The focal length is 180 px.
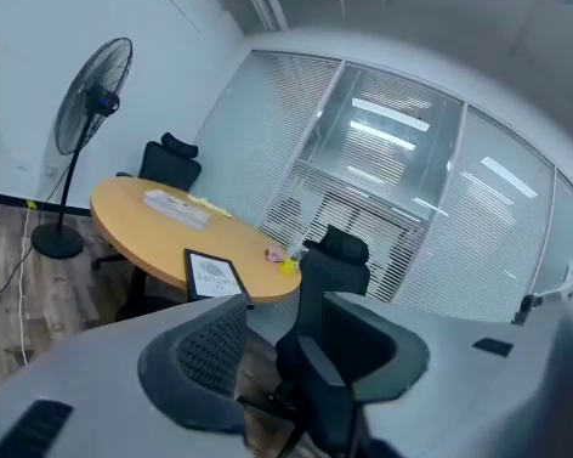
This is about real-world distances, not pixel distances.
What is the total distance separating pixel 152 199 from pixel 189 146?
3.600 ft

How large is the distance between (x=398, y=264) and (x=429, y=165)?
725 mm

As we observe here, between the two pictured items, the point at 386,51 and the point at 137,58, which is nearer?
the point at 137,58

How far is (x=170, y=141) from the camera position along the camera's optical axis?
1.297m

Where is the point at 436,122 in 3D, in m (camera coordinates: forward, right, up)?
(1.020, 1.156, 0.777)

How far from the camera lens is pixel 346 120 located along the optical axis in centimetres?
122.0

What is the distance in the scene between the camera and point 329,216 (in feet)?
4.138

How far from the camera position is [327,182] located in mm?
1266

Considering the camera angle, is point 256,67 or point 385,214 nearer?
point 385,214

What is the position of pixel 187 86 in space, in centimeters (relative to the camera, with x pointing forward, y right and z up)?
(129.7, -95.0, 132.5)

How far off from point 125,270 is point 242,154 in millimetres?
1309

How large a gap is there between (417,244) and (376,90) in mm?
1230

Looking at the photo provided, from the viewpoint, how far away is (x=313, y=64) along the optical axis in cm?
127.6

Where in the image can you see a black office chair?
(338, 314)

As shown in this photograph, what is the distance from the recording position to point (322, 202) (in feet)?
4.186

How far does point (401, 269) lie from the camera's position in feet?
3.679

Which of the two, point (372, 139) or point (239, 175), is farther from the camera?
point (239, 175)

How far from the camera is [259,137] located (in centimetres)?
140.1
